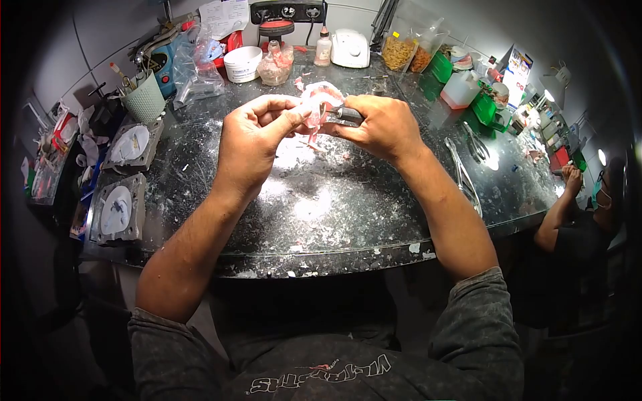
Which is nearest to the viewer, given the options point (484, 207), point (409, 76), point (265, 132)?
point (265, 132)

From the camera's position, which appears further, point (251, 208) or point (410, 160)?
point (251, 208)

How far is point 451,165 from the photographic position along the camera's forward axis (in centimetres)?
38.6

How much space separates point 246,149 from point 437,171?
239 mm

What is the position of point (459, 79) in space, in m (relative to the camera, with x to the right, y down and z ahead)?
(0.368, -0.320, 0.411)

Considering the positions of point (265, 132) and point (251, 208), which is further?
point (251, 208)

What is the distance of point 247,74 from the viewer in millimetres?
382

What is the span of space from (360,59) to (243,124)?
1.380 feet

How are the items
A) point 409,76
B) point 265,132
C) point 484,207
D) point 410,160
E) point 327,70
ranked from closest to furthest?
point 265,132 → point 410,160 → point 484,207 → point 327,70 → point 409,76

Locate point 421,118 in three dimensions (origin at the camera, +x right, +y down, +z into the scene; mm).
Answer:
(220, -179, 417)

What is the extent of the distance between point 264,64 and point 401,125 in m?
0.314

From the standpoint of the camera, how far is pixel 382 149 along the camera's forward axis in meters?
0.259

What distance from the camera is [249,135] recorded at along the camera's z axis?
0.184 meters

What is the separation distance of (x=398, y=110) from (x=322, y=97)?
100 millimetres

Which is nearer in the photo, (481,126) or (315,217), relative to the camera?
(315,217)

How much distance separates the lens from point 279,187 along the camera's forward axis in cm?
30.6

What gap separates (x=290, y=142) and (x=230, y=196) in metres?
0.177

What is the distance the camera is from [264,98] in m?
0.205

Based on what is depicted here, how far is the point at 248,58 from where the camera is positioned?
35.5 centimetres

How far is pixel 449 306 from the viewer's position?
23.5 cm

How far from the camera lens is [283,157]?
329 millimetres

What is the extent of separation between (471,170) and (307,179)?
372 millimetres

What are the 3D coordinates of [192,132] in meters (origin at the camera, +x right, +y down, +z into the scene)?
(-0.265, -0.126, 0.329)
